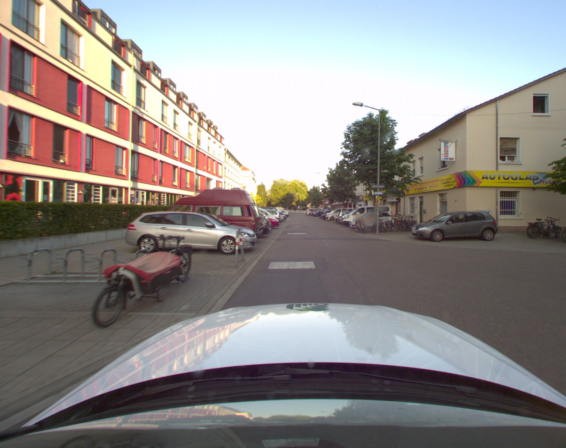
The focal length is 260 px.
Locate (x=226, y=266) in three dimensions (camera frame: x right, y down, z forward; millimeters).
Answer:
(-1531, 1145, 7405)

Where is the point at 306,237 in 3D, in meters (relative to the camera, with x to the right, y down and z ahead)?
(1.47, 0.75, 15.39)

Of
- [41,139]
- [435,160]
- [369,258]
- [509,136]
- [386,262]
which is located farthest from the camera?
[435,160]

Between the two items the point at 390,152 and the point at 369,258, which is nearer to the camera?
the point at 369,258

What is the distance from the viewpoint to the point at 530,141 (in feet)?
50.3

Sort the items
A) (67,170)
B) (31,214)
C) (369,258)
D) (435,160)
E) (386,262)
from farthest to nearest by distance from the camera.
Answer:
1. (435,160)
2. (67,170)
3. (31,214)
4. (369,258)
5. (386,262)

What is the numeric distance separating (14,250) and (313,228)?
57.9ft

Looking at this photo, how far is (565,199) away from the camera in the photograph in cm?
1533

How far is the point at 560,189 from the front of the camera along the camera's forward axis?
495 inches

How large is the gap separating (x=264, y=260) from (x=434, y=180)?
17.5m

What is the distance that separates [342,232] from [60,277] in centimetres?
1617

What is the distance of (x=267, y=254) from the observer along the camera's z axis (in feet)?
31.6

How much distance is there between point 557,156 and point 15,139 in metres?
34.3

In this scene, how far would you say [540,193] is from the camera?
608 inches

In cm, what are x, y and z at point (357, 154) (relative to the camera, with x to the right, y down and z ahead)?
(584, -529, 1923)

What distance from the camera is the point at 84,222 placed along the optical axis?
11.2m

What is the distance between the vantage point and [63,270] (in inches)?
274

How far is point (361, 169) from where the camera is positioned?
60.7 ft

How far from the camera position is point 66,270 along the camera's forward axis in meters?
6.99

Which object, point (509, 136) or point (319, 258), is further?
point (509, 136)

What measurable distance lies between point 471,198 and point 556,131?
722 centimetres

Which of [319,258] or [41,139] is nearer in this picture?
[319,258]

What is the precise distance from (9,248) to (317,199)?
6569 cm
